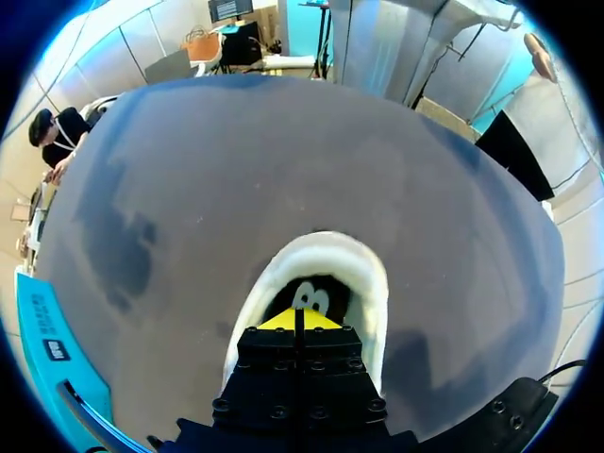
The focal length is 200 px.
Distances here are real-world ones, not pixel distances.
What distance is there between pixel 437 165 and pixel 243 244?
282mm

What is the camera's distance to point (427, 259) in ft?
0.620

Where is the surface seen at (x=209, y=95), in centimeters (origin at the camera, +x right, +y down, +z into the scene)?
(-17.7, -26.3, 29.2)

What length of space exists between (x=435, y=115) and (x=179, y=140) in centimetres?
212.3

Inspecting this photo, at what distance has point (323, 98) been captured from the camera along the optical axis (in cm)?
27.3

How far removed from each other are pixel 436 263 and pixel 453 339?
98mm

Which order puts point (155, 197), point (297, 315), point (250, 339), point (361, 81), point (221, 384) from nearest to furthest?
1. point (250, 339)
2. point (297, 315)
3. point (221, 384)
4. point (155, 197)
5. point (361, 81)

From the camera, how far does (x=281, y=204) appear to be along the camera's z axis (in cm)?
21.2

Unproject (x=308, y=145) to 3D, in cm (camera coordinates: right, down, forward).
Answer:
(1.0, -10.9, 23.8)

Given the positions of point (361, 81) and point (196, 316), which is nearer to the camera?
point (196, 316)

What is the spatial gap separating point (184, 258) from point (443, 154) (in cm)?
38.7

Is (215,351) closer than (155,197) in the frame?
Yes

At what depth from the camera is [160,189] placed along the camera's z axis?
0.225m

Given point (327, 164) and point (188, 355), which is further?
point (327, 164)

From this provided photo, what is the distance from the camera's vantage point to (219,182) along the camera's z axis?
0.224m

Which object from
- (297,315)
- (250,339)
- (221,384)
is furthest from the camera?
(221,384)

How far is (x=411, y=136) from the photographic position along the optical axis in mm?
248

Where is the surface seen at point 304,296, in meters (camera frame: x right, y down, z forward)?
(0.002, 0.039, 0.115)

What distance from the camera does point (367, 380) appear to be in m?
0.053

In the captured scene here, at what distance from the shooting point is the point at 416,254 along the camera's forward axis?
191 mm

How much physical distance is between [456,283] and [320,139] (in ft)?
0.822

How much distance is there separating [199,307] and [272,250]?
3.88 inches

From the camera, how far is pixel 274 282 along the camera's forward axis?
0.355 feet
